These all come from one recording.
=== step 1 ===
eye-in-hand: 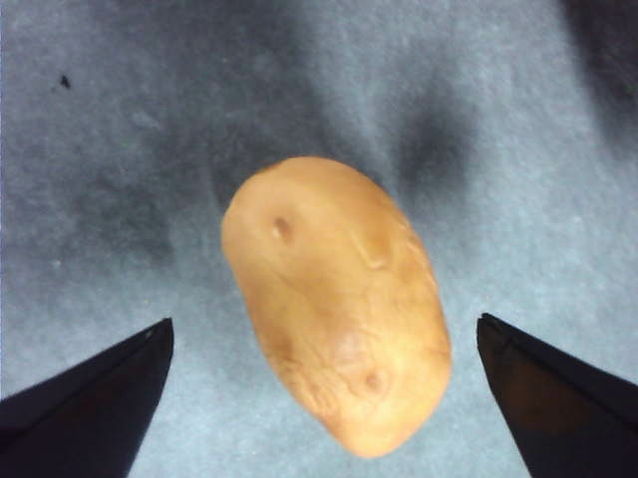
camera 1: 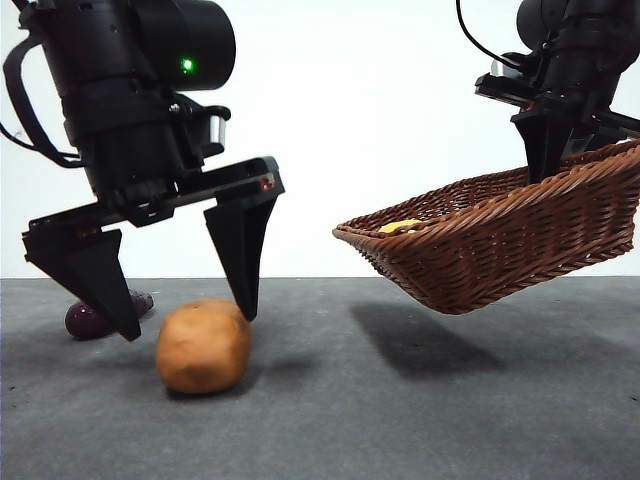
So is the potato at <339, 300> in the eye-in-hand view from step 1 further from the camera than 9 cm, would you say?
Yes
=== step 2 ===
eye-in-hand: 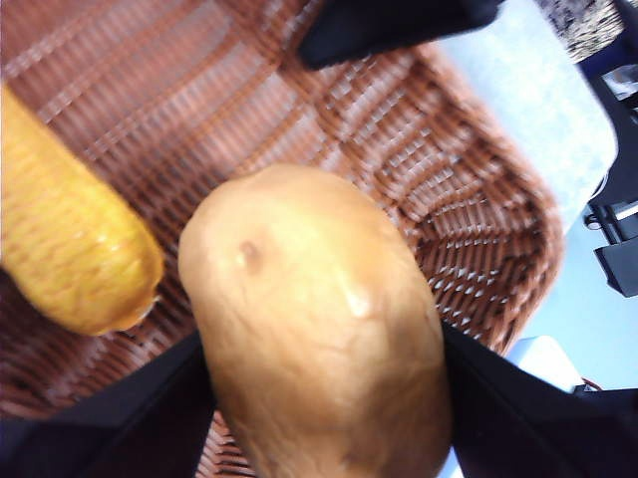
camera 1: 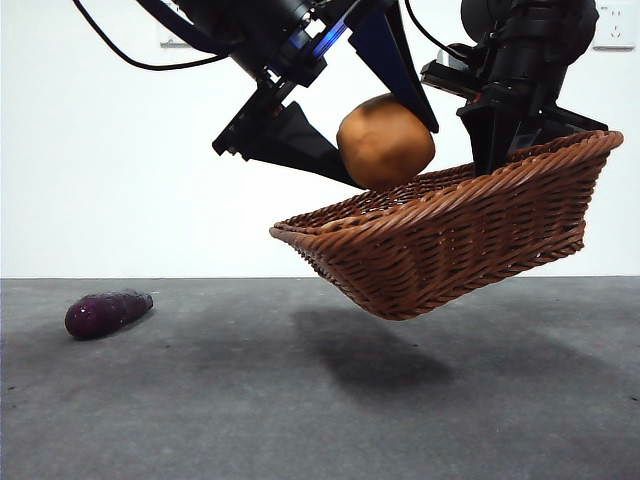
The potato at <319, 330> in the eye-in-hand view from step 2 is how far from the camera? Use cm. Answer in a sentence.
The depth of the potato at <319, 330> in the eye-in-hand view from step 2 is 10 cm.
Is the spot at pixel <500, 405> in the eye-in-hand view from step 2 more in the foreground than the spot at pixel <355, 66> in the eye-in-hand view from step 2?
Yes
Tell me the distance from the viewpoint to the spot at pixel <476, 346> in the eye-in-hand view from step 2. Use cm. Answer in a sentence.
The camera is separated from the spot at pixel <476, 346> in the eye-in-hand view from step 2 by 13 cm.
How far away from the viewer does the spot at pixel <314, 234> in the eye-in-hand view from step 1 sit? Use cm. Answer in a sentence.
The spot at pixel <314, 234> in the eye-in-hand view from step 1 is at a depth of 12 cm.
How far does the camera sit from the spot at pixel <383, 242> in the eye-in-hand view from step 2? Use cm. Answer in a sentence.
The camera sees the spot at pixel <383, 242> in the eye-in-hand view from step 2 at a depth of 11 cm.
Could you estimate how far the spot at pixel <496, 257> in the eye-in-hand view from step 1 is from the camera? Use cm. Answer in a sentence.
Along the camera's viewing axis, the spot at pixel <496, 257> in the eye-in-hand view from step 1 is 19 cm out.
